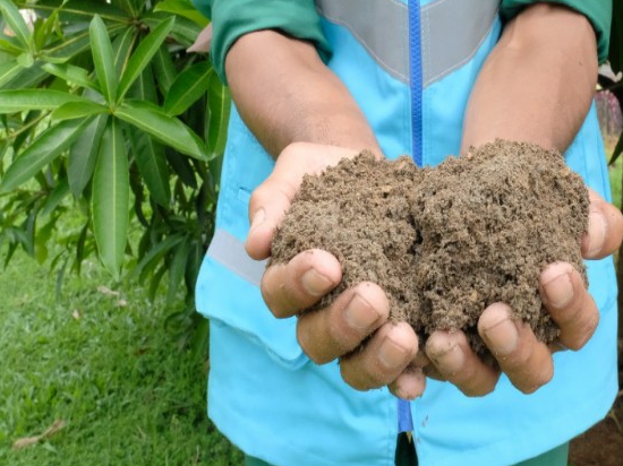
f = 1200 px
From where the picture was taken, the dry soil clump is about 26.5 inches away.
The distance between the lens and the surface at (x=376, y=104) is 29.4 inches.
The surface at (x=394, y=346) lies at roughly 24.8 inches from the camera.
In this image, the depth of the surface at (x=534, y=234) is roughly 26.4 inches.
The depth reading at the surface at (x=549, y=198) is 26.8 inches.
